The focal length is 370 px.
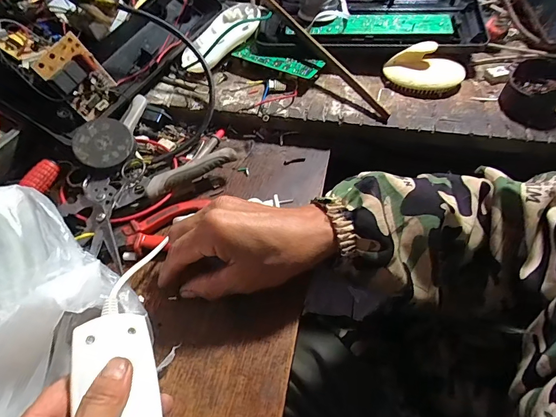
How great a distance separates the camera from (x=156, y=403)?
250 mm

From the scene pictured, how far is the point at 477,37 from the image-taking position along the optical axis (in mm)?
457

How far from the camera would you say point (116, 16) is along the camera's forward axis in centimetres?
41.4

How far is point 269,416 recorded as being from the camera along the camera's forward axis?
27.4 centimetres

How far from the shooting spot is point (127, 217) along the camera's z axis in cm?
35.5

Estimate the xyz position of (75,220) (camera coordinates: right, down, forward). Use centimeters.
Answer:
(-20.0, 1.1, 36.1)

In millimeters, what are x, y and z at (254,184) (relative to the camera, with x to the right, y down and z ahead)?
(-26, -28, 413)

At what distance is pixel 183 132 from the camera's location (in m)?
0.45

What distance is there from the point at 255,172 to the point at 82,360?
9.79 inches

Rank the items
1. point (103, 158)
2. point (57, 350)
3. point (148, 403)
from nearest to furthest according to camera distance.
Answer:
point (148, 403)
point (57, 350)
point (103, 158)

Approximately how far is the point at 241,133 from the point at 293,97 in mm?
78

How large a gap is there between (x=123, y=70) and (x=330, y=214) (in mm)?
335

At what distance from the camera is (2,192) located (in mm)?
264

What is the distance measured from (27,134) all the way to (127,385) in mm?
301

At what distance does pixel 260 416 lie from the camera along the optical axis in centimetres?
27.4

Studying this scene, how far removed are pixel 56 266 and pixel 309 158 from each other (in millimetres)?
281

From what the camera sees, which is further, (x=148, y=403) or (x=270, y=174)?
(x=270, y=174)

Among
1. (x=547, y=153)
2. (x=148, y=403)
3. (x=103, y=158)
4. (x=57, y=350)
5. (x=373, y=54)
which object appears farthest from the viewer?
(x=373, y=54)

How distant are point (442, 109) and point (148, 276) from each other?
37.5cm

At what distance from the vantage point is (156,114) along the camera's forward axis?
0.44 meters

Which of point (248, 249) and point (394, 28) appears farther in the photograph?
point (394, 28)

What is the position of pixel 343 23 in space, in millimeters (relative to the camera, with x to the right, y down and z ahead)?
(86, -242, 479)

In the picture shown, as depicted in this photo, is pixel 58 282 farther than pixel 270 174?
No
